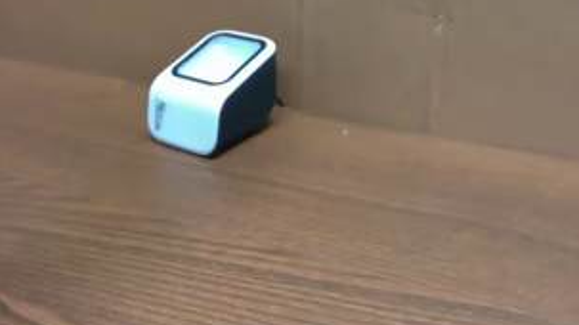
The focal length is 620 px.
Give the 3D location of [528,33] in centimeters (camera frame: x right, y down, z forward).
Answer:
(22.2, -12.0, 55.8)

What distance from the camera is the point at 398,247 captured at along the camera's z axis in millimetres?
454

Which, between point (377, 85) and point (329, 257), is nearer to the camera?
point (329, 257)

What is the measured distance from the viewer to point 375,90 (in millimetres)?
653

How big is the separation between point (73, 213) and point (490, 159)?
0.375 m

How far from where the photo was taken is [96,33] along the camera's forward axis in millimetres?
820

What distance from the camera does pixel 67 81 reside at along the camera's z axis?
79.0cm

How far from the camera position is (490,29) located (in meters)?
0.574

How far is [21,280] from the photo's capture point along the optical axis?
42.6 centimetres

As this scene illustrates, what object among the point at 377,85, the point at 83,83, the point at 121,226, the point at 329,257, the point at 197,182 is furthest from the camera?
the point at 83,83

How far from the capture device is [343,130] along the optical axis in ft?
2.127

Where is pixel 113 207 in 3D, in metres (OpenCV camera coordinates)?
(-0.140, 0.036, 0.510)

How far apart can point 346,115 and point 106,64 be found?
350 millimetres

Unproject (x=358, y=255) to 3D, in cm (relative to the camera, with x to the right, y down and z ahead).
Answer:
(5.1, 6.7, 44.7)

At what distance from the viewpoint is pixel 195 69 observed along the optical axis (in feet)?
1.990

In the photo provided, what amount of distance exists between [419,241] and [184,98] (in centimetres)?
25.9

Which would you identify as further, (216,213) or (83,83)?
(83,83)

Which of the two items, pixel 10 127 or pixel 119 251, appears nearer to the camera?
pixel 119 251

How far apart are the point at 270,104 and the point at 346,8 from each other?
4.96 inches

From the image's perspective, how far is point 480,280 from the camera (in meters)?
0.417

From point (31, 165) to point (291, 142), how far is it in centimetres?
24.2

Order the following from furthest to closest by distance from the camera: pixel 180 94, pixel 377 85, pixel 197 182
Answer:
pixel 377 85, pixel 180 94, pixel 197 182

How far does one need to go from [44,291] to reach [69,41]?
0.522m
